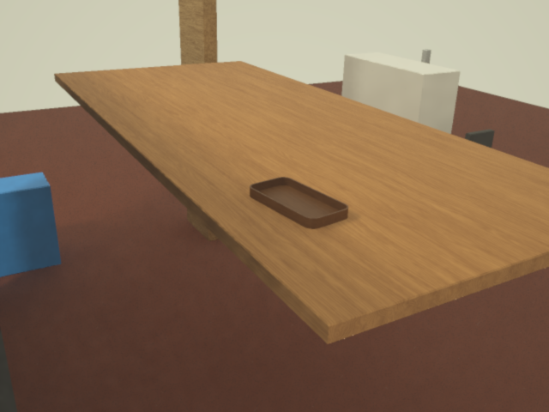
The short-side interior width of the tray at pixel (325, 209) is 89 mm.
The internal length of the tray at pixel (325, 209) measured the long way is 182 mm.
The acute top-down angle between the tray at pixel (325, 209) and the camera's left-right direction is 53 deg.
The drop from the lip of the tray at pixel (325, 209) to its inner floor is 16 mm.
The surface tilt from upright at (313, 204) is 90 deg.
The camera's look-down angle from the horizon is 23 deg.
